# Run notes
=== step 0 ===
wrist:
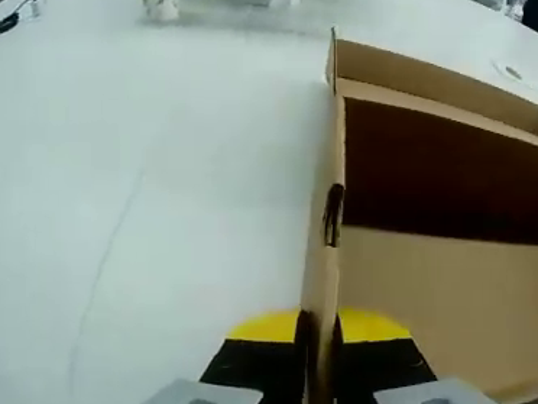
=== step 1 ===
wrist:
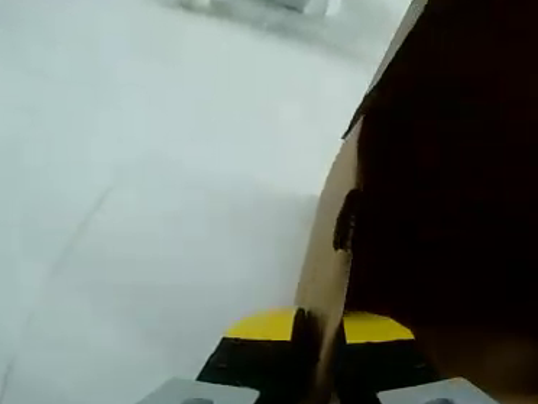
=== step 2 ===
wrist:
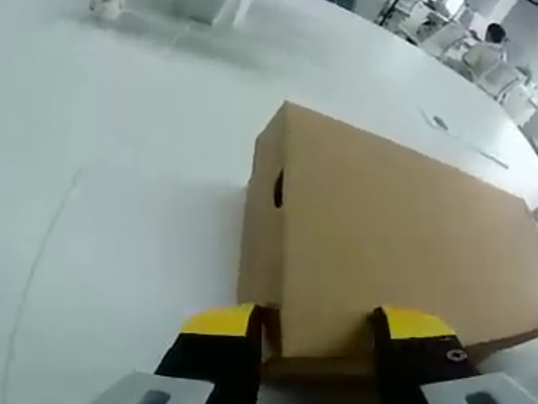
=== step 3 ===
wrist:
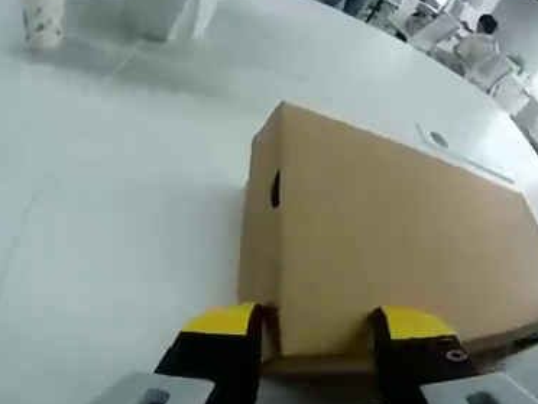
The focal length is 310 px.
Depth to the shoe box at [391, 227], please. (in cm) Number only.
15.0
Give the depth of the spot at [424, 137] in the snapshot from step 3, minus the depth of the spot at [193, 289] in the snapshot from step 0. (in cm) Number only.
26.6
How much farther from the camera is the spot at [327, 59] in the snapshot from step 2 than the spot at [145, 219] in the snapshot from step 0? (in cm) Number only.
28.9
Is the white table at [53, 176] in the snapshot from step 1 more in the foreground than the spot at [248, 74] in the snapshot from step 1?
Yep.
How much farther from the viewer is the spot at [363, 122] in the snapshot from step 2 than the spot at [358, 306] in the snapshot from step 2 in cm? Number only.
28.3
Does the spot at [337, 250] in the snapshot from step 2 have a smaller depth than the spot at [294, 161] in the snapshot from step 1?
Yep.
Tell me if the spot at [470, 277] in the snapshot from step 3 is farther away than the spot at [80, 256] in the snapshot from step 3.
Nope.
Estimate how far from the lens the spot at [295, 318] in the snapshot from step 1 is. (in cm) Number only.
10.2
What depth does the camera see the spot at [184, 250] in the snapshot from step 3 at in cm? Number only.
21.0
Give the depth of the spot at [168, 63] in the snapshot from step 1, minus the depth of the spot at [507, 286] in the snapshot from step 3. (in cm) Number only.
13.7
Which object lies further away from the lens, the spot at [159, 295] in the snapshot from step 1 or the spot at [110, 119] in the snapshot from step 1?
spot at [110, 119] in the snapshot from step 1
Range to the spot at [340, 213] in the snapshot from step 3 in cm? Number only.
14.4
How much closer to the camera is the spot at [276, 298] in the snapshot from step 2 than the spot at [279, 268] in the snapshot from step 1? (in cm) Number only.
7.3
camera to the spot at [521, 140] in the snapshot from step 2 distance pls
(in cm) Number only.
80.4
